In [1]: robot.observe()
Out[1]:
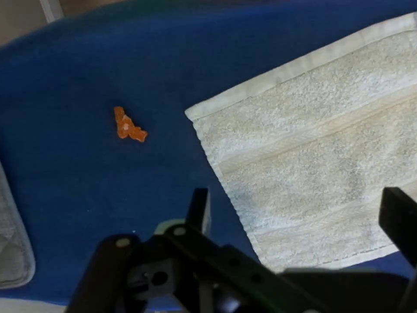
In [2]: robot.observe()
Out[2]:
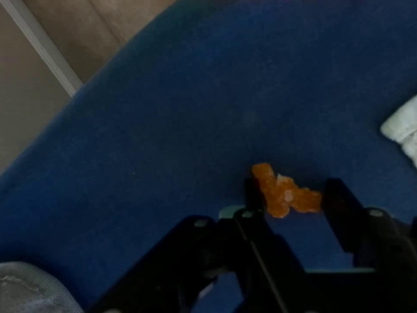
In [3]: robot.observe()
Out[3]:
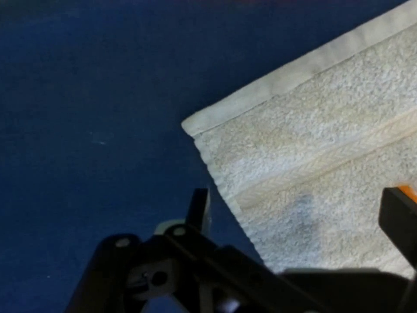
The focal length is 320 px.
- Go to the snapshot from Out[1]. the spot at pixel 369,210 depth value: 32cm
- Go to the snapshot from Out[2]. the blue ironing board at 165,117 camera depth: 17cm
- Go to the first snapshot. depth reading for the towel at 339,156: 31cm
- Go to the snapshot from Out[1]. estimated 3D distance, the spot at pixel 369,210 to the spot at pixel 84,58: 32cm
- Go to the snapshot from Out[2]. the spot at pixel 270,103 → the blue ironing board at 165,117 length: 6cm
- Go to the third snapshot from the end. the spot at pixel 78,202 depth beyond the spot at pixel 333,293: 28cm
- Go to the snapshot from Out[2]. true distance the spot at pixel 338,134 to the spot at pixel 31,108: 109cm
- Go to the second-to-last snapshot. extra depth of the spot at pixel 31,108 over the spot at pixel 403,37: 90cm
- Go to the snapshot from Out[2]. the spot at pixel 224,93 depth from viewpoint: 16cm
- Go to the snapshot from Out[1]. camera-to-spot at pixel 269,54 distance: 30cm
